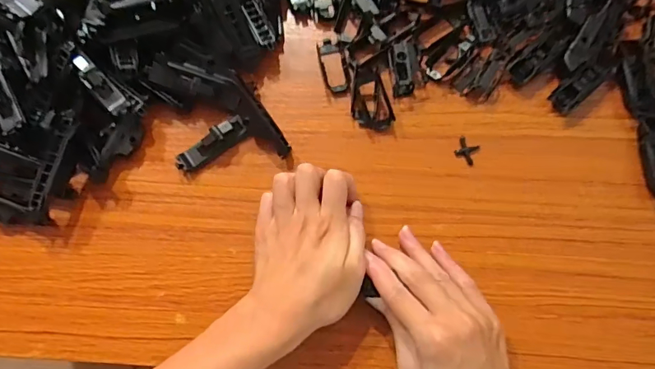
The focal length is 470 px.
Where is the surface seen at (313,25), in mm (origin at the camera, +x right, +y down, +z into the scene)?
(-13, -141, 422)

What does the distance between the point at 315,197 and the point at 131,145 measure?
0.16 meters

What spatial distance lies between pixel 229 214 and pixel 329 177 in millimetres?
92

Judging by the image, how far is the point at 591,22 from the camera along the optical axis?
0.39 meters

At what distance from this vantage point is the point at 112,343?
355 mm

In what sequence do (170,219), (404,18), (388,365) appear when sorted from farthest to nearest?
1. (404,18)
2. (170,219)
3. (388,365)

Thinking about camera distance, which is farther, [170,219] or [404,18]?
[404,18]

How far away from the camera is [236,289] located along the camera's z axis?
359mm

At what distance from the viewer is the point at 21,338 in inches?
14.02

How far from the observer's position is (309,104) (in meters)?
0.40

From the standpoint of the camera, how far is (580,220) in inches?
14.57

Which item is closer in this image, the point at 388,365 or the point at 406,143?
the point at 388,365

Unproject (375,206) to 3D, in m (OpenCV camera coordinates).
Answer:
(0.038, 0.017, 0.376)

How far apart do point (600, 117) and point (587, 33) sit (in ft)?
0.23

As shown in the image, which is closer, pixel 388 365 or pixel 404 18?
pixel 388 365

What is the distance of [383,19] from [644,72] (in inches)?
8.57

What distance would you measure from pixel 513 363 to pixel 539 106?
0.21 meters

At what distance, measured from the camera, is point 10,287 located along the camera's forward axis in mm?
365

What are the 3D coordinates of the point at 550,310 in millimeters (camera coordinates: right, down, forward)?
(165, 93, 351)

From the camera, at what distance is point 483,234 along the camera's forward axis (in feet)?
1.21

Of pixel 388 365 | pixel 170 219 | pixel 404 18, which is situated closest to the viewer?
pixel 388 365

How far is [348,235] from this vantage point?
33.7 centimetres

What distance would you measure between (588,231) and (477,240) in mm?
86
